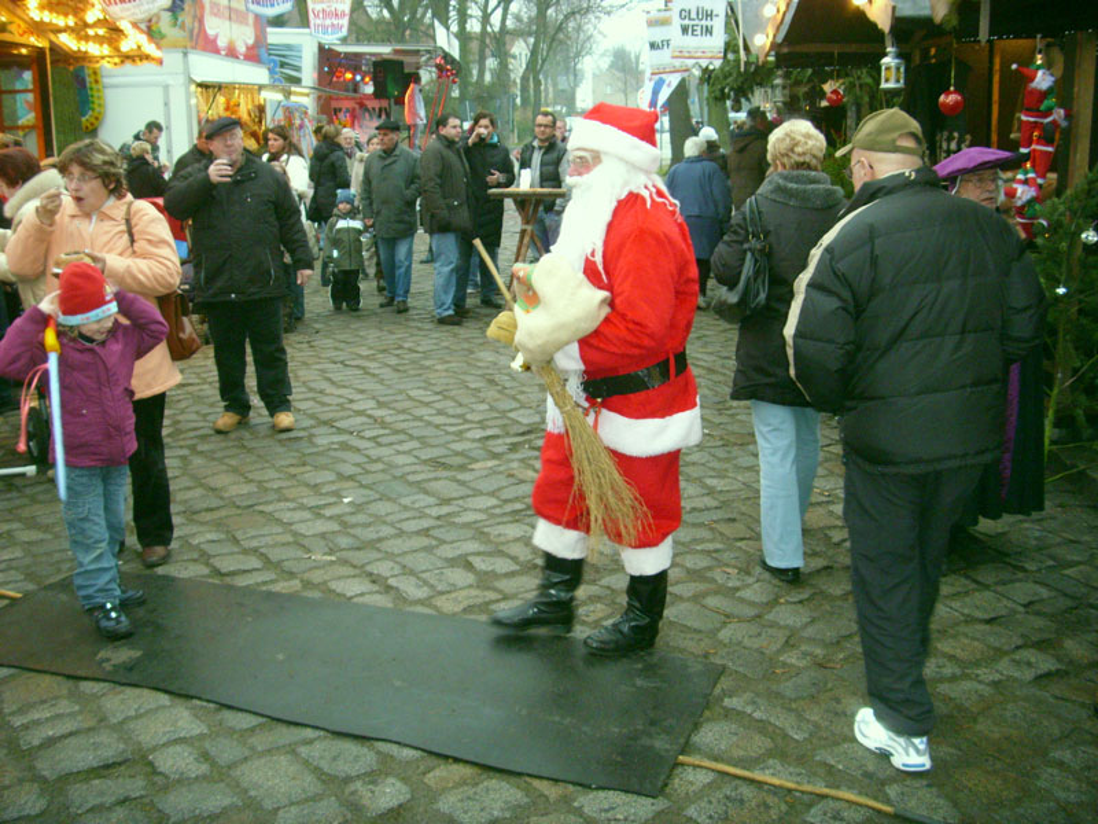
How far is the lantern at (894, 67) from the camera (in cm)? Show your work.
Opposite edges: (894, 43), (893, 90)
Actual size ≈ 29.7 cm
Size in the image = √((894 − 893)² + (90 − 43)²) = 47 px
Focal length ≈ 1050 px
Distance from the camera = focal length × actual size / size in the image = 1050 × 29.7 / 47 = 663.5 cm
